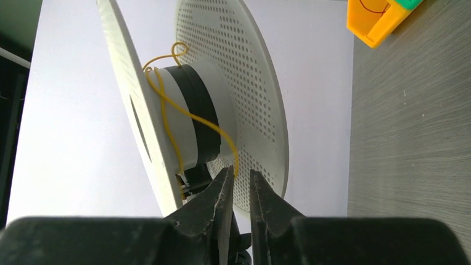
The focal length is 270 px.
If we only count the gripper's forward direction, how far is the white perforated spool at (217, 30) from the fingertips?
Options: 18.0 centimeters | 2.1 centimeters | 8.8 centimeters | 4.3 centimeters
8.8 centimeters
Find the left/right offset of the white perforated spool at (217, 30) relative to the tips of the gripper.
1.5 centimeters to the left
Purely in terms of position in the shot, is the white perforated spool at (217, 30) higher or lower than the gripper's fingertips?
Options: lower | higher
higher
